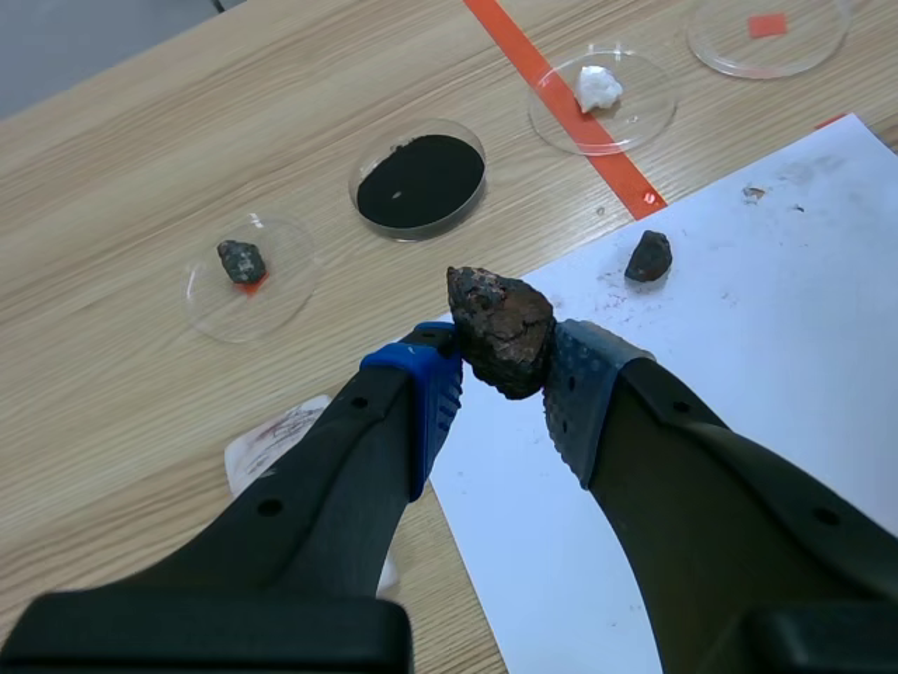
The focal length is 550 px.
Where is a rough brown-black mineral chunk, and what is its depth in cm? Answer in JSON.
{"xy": [500, 326], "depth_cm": 13.3}
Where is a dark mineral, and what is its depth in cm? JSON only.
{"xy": [647, 257], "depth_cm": 28.1}
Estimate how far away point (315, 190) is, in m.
0.372
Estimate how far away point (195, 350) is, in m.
0.336
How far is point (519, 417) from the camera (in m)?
0.275
